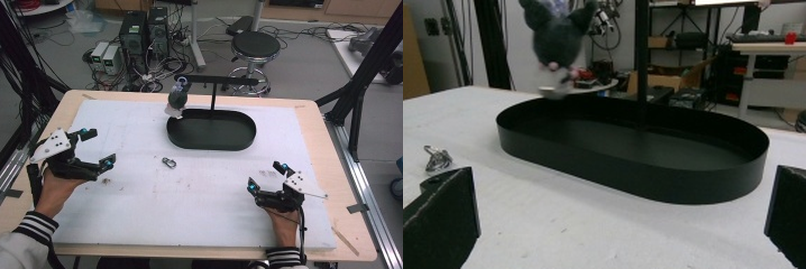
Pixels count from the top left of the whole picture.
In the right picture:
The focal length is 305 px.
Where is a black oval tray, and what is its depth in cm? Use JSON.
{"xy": [635, 149], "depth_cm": 32.3}
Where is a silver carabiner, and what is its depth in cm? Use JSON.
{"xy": [437, 160], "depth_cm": 31.0}
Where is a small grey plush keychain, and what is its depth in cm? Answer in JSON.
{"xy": [559, 42], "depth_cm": 34.5}
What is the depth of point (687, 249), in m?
0.186
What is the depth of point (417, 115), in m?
0.486
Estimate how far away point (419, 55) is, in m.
1.850
